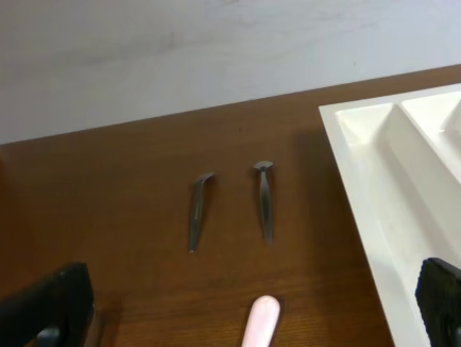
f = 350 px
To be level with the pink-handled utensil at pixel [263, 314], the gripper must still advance 11 cm.
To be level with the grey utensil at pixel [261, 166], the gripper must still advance 31 cm.
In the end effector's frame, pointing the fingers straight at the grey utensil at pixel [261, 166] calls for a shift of 1 cm right and 13 cm down.
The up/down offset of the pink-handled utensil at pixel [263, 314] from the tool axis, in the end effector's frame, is 15 cm down.
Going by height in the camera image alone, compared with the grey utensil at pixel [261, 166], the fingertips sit lower.
